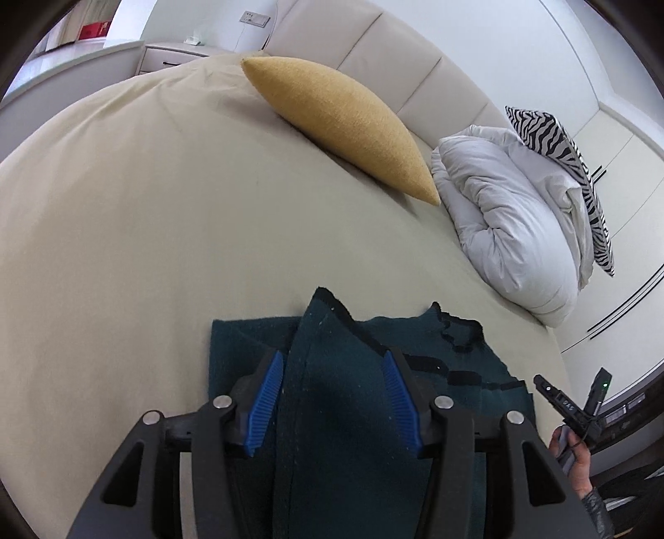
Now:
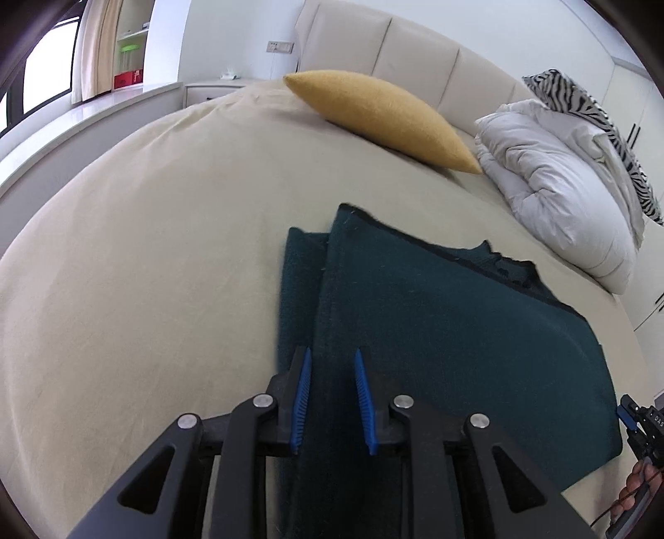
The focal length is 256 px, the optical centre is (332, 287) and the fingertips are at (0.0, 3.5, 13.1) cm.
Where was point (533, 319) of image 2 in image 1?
[471, 397]
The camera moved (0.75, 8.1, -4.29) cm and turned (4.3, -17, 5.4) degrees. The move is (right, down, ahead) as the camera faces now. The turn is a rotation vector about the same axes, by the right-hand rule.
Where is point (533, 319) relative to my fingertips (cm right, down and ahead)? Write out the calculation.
Same point in image 1: (471, 397)
Lens distortion: too large to triangulate
Depth by eye ≈ 20.9 cm
Right of the camera ≈ 21.5 cm
Down from the camera ≈ 3.5 cm
From the fingertips = (right, down, depth) - fingertips = (21.5, 3.5, 20.9) - (0.0, 3.5, 13.1) = (21.5, 0.0, 7.8) cm
Between the fingers? no
